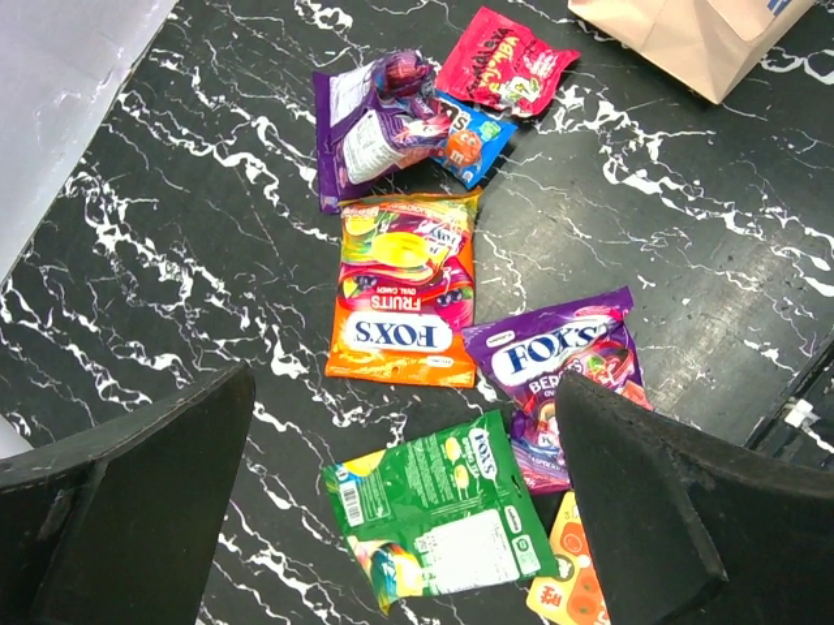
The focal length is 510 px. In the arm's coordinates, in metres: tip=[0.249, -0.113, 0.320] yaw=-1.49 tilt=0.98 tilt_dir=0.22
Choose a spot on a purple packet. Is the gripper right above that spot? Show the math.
Purple packet: at (378, 126)
Where the gripper would land: (477, 369)
Gap right in the picture ≈ -0.070 m
Gap up in the picture ≈ 0.188 m
Picture right, in the arm's axes = (cos(yaw), sin(yaw)) = (cos(-1.49), sin(-1.49)) = (0.081, -0.997)
Picture up, in the arm's axes = (-sin(yaw), cos(yaw)) = (0.997, 0.081)
Move = gap right · picture right + gap up · picture up = -0.070 · (0.081, -0.997) + 0.188 · (0.997, 0.081) = (0.182, 0.085) m
Target = tip + move = (0.249, -0.113) + (0.182, 0.085) = (0.431, -0.028) m
Length of the move = √(0.182² + 0.085²) = 0.201 m
Lined up (within 0.02 m)? 0.201 ≥ 0.02, so no
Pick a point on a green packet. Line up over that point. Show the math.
Green packet: at (438, 520)
Where the gripper would land: (477, 369)
Gap right in the picture ≈ -0.035 m
Gap up in the picture ≈ -0.126 m
Picture right, in the arm's axes = (cos(yaw), sin(yaw)) = (cos(-1.49), sin(-1.49)) = (0.081, -0.997)
Picture up, in the arm's axes = (-sin(yaw), cos(yaw)) = (0.997, 0.081)
Move = gap right · picture right + gap up · picture up = -0.035 · (0.081, -0.997) + (-0.126) · (0.997, 0.081) = (-0.128, 0.025) m
Target = tip + move = (0.249, -0.113) + (-0.128, 0.025) = (0.121, -0.088) m
Length of the move = √((-0.128)² + 0.025²) = 0.130 m
Lined up before moving (within 0.02 m)? 0.130 ≥ 0.02, so no
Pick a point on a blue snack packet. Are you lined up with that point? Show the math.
Blue snack packet: at (478, 136)
Where the gripper would land: (477, 369)
Gap right in the picture ≈ 0.003 m
Gap up in the picture ≈ 0.200 m
Picture right, in the arm's axes = (cos(yaw), sin(yaw)) = (cos(-1.49), sin(-1.49)) = (0.081, -0.997)
Picture up, in the arm's axes = (-sin(yaw), cos(yaw)) = (0.997, 0.081)
Move = gap right · picture right + gap up · picture up = 0.003 · (0.081, -0.997) + 0.200 · (0.997, 0.081) = (0.200, 0.013) m
Target = tip + move = (0.249, -0.113) + (0.200, 0.013) = (0.449, -0.100) m
Length of the move = √(0.200² + 0.013²) = 0.200 m
Lined up (within 0.02 m)? 0.200 ≥ 0.02, so no
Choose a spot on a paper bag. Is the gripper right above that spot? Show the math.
Paper bag: at (708, 42)
Where the gripper would land: (477, 369)
Gap right in the picture ≈ 0.172 m
Gap up in the picture ≈ 0.236 m
Picture right, in the arm's axes = (cos(yaw), sin(yaw)) = (cos(-1.49), sin(-1.49)) = (0.081, -0.997)
Picture up, in the arm's axes = (-sin(yaw), cos(yaw)) = (0.997, 0.081)
Move = gap right · picture right + gap up · picture up = 0.172 · (0.081, -0.997) + 0.236 · (0.997, 0.081) = (0.249, -0.152) m
Target = tip + move = (0.249, -0.113) + (0.249, -0.152) = (0.498, -0.265) m
Length of the move = √(0.249² + (-0.152)²) = 0.292 m
Lined up (within 0.02 m)? 0.292 ≥ 0.02, so no
